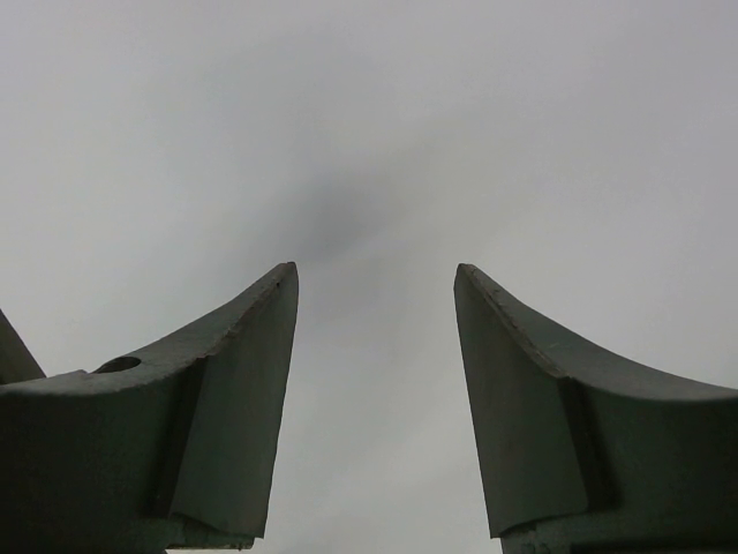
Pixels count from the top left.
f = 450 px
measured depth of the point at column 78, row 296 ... 259 millimeters
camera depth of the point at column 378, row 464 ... 304 millimeters
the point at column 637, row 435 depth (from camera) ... 62 millimeters
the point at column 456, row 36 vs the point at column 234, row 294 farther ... the point at column 456, row 36
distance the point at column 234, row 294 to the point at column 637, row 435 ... 253 millimeters
